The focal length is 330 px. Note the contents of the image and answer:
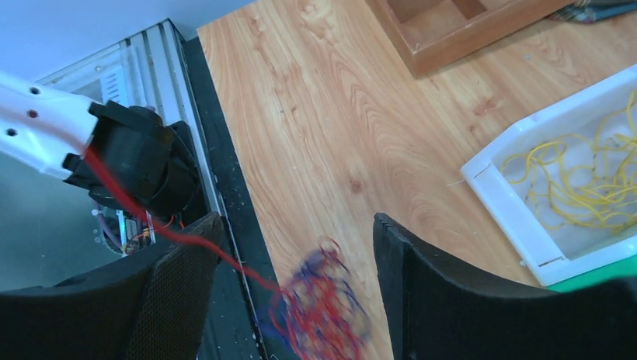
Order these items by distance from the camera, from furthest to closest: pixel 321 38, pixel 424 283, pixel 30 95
pixel 321 38
pixel 30 95
pixel 424 283

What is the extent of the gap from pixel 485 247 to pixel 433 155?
0.350ft

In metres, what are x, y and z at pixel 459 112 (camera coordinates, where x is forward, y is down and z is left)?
(0.375, -0.075, -0.157)

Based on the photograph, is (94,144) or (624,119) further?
(624,119)

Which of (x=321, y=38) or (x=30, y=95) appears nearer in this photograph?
(x=30, y=95)

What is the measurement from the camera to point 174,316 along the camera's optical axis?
0.317ft

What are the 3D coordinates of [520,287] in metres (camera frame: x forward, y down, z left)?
(0.071, 0.023, -0.042)

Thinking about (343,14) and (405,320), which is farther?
(343,14)

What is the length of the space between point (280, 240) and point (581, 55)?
39.0cm

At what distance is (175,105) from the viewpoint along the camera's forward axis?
0.459 metres

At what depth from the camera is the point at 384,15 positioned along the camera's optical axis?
0.401m

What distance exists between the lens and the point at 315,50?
44.8cm

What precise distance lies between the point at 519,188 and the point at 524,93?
115mm

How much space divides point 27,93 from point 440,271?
0.966 feet

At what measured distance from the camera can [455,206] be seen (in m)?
0.339

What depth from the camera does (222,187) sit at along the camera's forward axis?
1.379ft

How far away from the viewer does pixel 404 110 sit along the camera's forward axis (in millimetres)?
389

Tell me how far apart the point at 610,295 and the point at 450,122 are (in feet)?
1.190

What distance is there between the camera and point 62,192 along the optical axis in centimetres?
43.9

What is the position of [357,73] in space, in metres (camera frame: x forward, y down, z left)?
(0.421, -0.135, -0.049)

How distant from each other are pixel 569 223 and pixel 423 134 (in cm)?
15.9

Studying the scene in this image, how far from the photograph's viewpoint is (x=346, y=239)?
0.348 metres

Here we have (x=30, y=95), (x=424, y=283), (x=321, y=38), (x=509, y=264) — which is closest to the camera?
(x=424, y=283)
